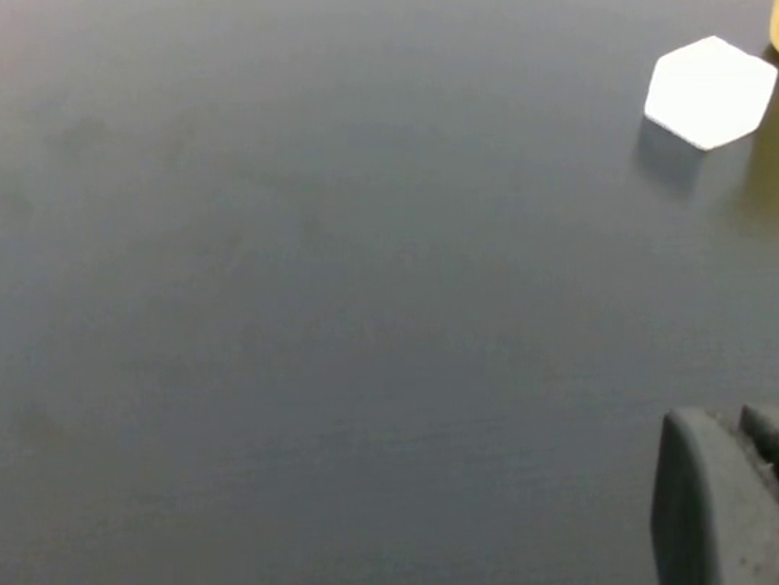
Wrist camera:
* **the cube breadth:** 0.047 metres
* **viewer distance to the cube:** 0.338 metres
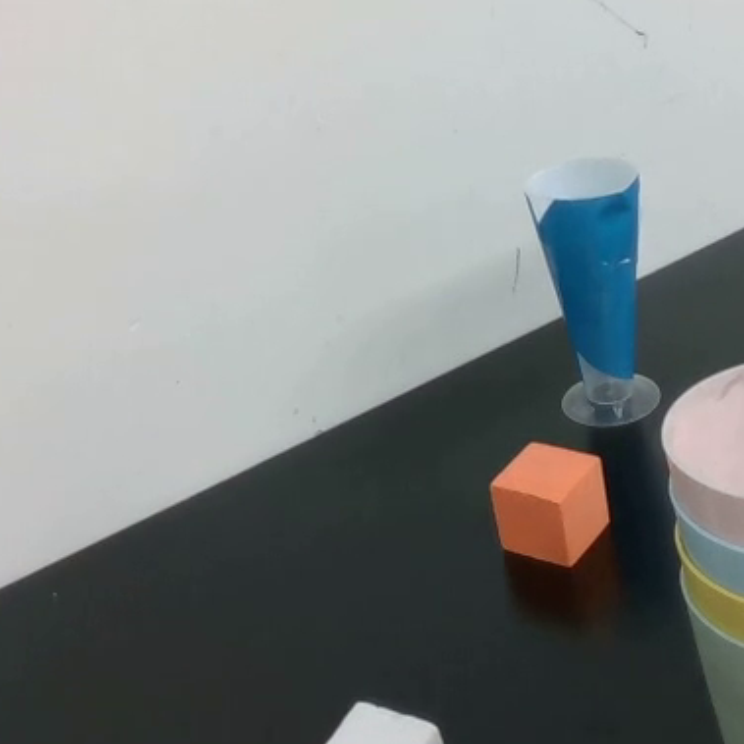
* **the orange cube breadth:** 0.054 metres
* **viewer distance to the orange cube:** 0.494 metres
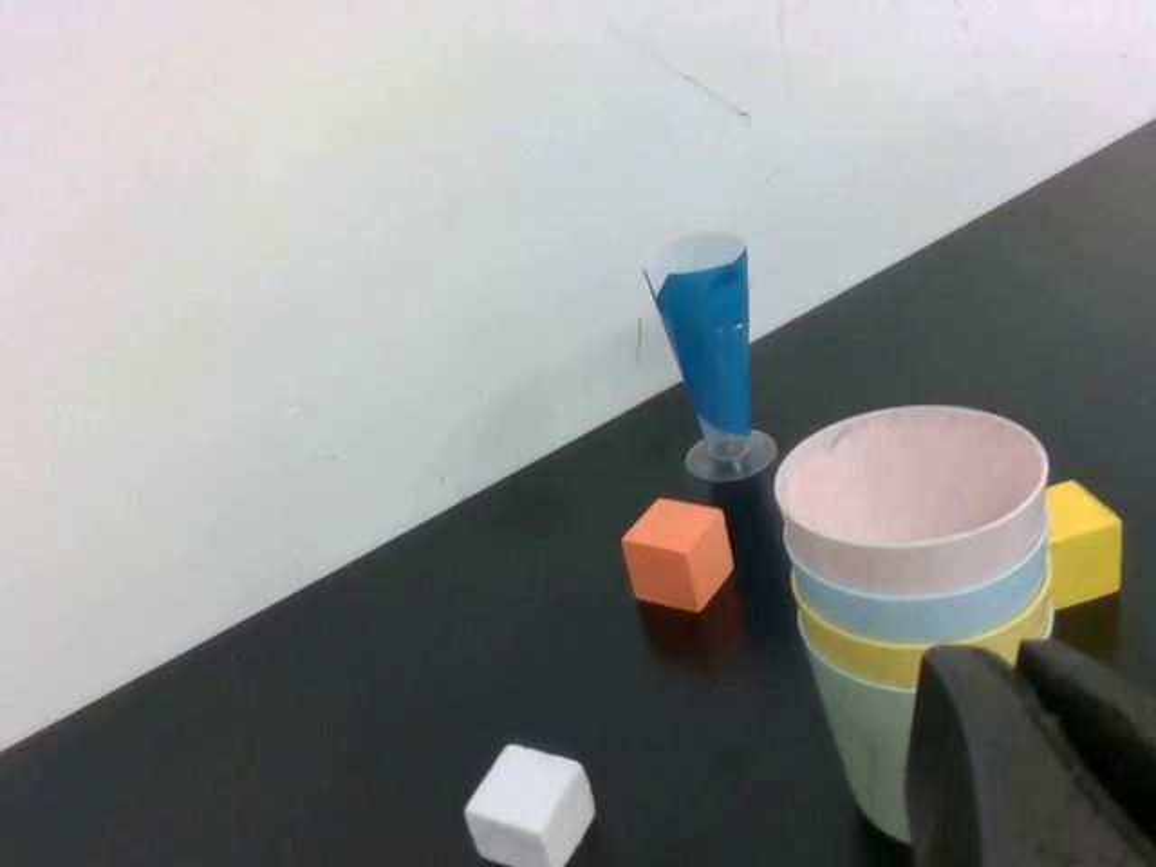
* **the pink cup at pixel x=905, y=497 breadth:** 0.074 metres
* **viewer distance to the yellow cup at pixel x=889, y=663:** 0.320 metres
